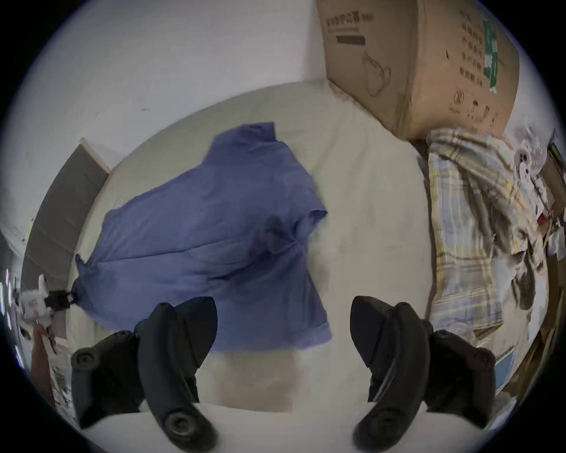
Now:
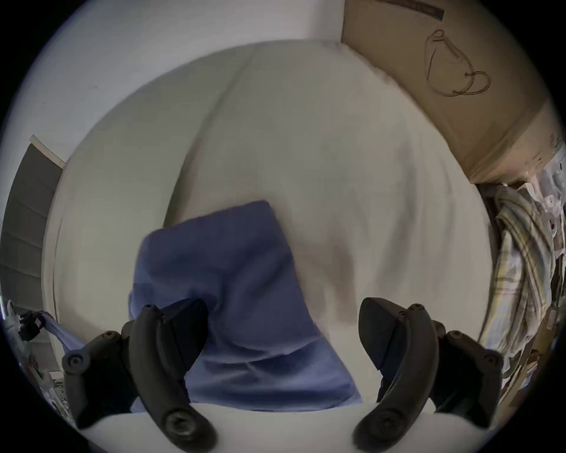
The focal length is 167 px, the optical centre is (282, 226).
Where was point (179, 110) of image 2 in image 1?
[225, 128]
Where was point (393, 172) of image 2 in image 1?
[325, 139]
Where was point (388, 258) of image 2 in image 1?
[317, 164]
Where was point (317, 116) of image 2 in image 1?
[291, 125]
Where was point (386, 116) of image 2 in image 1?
[330, 119]
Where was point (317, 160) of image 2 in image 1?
[288, 139]
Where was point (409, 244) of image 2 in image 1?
[329, 160]
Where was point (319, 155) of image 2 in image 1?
[289, 138]
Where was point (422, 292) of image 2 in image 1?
[341, 176]
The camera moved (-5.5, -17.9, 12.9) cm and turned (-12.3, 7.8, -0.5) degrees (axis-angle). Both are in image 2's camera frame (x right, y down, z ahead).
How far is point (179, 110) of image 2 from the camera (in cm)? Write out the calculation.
Match in image 1: (225, 128)
Lens distortion: too large to triangulate
Depth ≈ 17.4 cm
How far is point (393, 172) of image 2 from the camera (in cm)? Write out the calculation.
Match in image 1: (325, 139)
Lens distortion: too large to triangulate
Depth ≈ 12.7 cm
